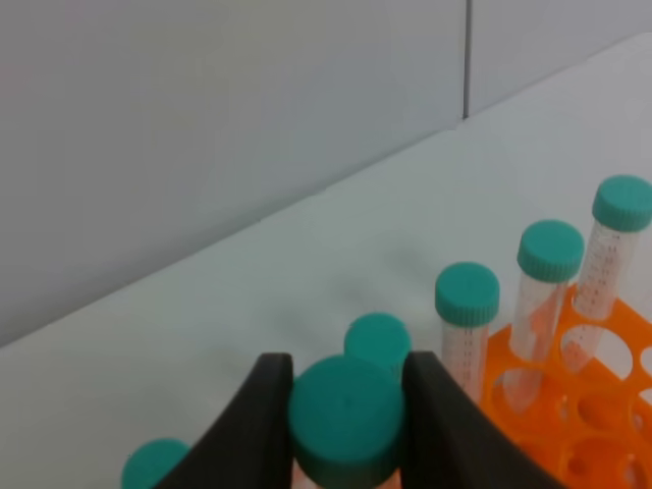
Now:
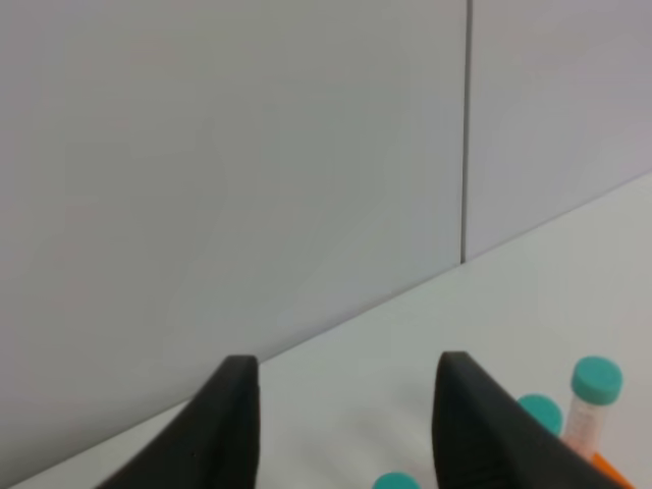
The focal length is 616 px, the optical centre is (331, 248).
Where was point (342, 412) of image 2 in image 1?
[331, 275]
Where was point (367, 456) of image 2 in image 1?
hidden
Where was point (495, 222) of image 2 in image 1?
[500, 72]
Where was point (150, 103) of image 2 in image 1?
out of view
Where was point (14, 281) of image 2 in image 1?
out of view
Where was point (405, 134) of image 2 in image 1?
out of view
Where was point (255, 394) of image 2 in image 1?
on the gripper
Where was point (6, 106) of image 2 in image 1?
out of view
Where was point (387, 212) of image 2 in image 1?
[378, 54]
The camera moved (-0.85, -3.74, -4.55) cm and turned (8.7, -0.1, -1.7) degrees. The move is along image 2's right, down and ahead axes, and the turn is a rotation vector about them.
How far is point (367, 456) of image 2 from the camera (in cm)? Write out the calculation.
Match in image 1: hidden, so can't triangulate
Depth ≈ 40.7 cm
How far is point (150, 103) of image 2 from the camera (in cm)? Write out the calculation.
Match in image 1: out of view, so can't triangulate
Depth ≈ 34.1 cm
